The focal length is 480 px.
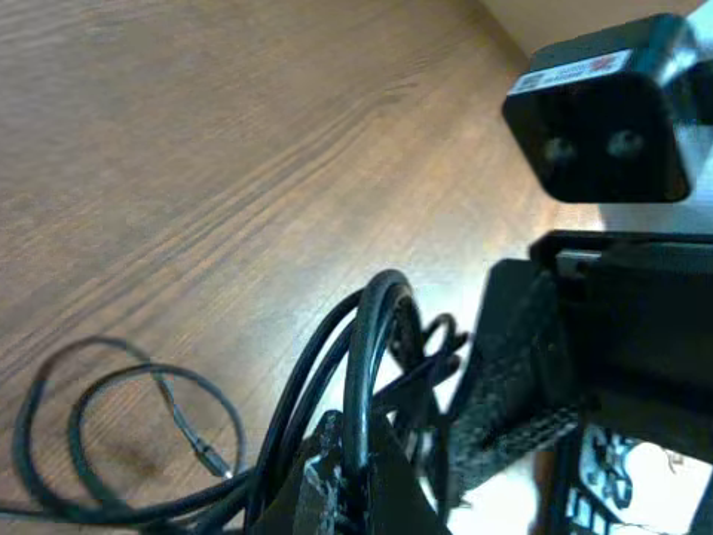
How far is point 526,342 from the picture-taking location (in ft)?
0.490

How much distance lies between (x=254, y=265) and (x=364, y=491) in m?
0.265

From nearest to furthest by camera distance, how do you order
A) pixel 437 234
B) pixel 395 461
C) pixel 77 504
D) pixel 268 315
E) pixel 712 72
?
pixel 395 461 < pixel 712 72 < pixel 77 504 < pixel 268 315 < pixel 437 234

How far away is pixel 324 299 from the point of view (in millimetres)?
343

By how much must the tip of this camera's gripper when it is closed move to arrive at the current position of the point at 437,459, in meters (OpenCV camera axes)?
(0.021, 0.018, 0.034)

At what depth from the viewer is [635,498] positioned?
16.49 inches

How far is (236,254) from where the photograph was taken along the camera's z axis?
1.039 feet

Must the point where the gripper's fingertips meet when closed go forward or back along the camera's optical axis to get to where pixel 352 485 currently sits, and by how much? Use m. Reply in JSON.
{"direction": "back", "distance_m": 0.028}

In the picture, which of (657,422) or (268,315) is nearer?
(657,422)

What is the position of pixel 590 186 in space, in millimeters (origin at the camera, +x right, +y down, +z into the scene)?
(66, -23, 134)

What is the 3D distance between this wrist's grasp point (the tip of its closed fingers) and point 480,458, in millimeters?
60

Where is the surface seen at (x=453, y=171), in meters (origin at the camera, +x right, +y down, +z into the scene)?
(0.104, -0.102, 0.514)

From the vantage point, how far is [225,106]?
0.364m

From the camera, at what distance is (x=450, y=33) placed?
66.1 centimetres

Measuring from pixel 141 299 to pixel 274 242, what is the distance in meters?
0.099

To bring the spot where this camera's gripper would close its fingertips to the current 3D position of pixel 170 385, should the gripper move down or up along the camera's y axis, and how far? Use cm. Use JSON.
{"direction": "down", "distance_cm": 2.9}

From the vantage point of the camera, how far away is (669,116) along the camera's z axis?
108 mm

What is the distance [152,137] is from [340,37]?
261 mm

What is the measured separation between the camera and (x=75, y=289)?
252 millimetres

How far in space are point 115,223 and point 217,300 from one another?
2.87 inches

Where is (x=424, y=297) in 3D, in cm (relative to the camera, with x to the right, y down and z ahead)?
(5.7, 2.6, 40.6)

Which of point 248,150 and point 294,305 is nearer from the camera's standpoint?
point 294,305

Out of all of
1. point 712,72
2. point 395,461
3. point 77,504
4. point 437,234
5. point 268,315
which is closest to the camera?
point 395,461

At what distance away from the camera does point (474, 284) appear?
453 millimetres

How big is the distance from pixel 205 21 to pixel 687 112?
379 millimetres

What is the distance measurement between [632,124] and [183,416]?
24.2 cm

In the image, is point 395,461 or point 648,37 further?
point 648,37
